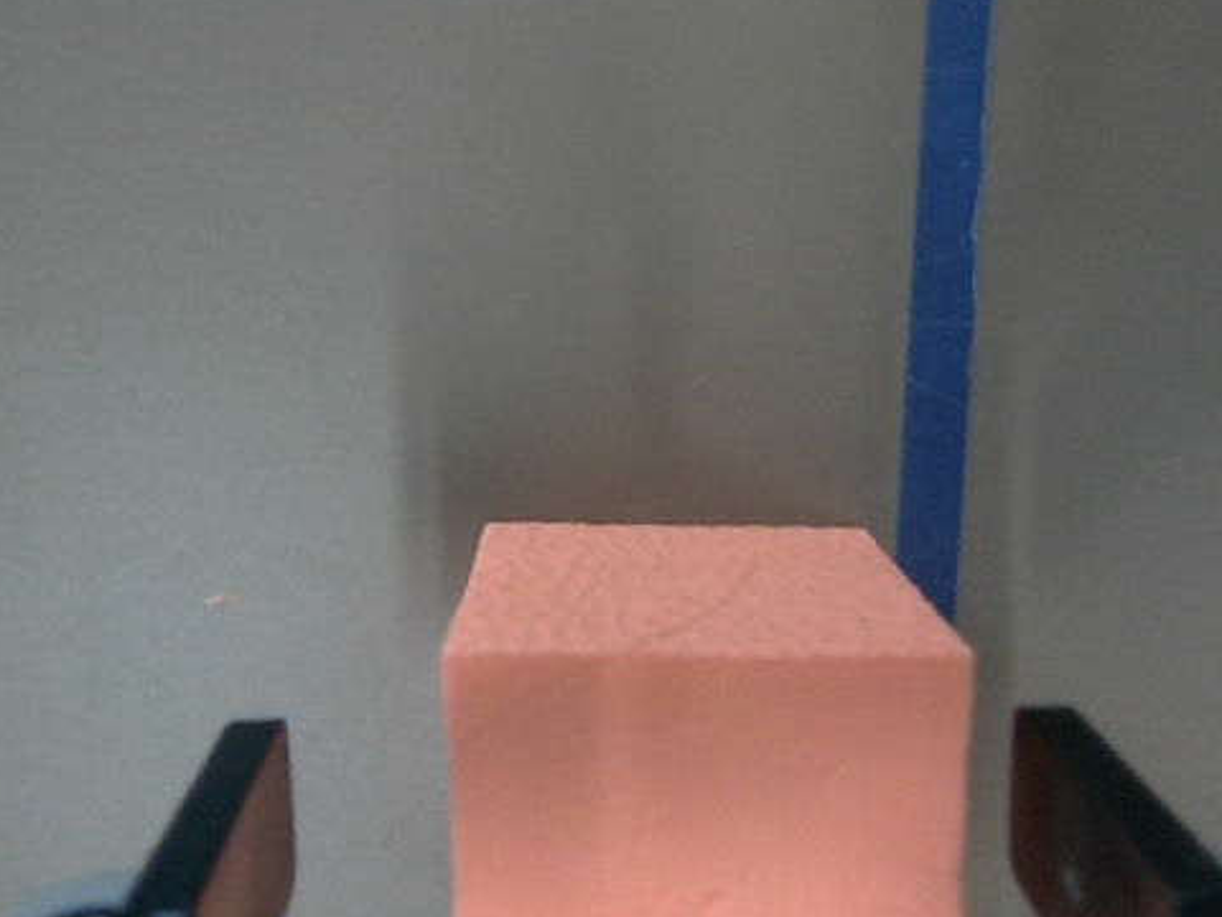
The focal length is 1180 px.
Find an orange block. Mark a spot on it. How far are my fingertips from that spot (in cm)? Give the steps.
Where the fingertips would meet: at (642, 737), depth ≈ 16.0 cm
Orange block: at (711, 719), depth ≈ 12.7 cm
Forward = object depth - fingertip depth = 12.7 - 16.0 = -3.3 cm
Right of the fingertips ≈ 0.5 cm
Down from the fingertips ≈ -1.4 cm
Total distance = sqrt(forward^2 + right^2 + down^2) = sqrt((-3.3)^2 + 0.5^2 + (-1.4)^2) = 3.6 cm
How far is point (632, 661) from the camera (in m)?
0.13
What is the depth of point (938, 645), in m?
0.13
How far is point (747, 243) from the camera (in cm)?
18.3
